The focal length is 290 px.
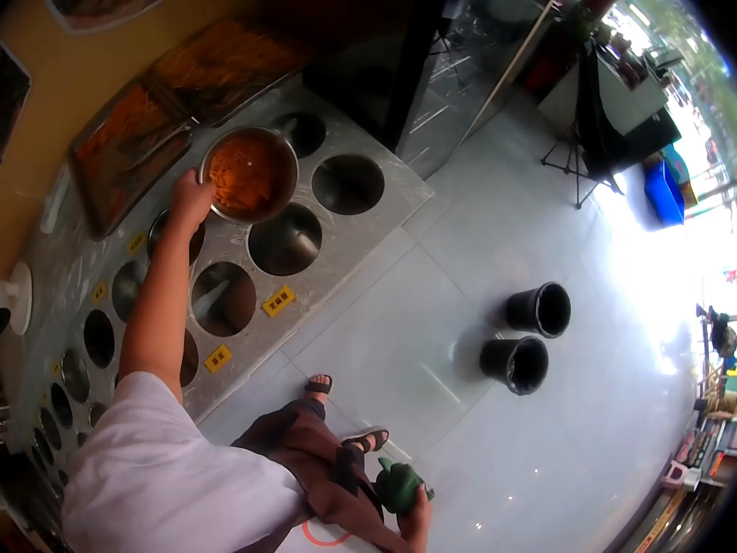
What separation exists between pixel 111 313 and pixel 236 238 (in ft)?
1.153

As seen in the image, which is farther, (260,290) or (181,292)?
(260,290)

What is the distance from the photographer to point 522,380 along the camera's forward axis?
104.4 centimetres

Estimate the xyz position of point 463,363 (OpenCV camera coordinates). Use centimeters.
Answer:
(47.0, 42.2, 129.3)

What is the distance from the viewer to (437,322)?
128.8 centimetres

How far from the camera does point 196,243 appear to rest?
0.503 meters

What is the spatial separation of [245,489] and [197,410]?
0.388 metres

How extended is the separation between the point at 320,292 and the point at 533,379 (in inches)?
42.29

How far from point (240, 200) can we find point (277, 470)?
43.3 centimetres

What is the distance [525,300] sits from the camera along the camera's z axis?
3.943 ft

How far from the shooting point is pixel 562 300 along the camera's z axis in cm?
110.4

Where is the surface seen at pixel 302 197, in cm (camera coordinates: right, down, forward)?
(-13.0, -15.8, 54.2)

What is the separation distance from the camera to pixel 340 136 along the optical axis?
1.863 feet

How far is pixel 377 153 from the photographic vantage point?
1.862ft

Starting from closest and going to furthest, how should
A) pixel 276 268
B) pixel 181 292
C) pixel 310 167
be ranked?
pixel 181 292 < pixel 310 167 < pixel 276 268

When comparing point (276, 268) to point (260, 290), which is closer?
point (260, 290)

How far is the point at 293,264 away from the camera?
0.767 metres

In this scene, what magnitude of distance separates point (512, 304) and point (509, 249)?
299mm

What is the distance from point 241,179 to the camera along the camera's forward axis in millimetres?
445

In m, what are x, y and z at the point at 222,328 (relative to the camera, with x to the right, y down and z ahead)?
(-0.354, 0.128, 0.619)

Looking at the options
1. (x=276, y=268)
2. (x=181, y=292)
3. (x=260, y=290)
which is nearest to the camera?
(x=181, y=292)

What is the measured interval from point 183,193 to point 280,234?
0.419 metres
